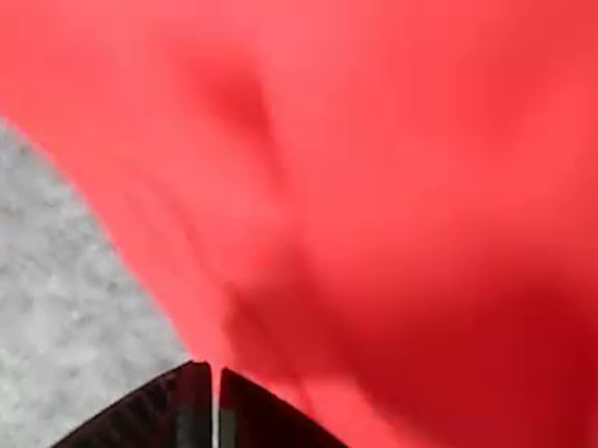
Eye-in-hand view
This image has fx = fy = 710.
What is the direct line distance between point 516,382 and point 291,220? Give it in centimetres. I'd say 5.2 centimeters.
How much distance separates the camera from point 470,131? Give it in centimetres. 10.2 centimeters.
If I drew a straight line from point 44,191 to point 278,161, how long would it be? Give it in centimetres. 3.9 centimeters
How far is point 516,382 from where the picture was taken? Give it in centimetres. Around 12.9 centimeters.
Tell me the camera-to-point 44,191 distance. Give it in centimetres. About 11.5 centimeters.
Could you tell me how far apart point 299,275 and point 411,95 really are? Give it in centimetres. About 3.7 centimeters.
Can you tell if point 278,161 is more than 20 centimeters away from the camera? no
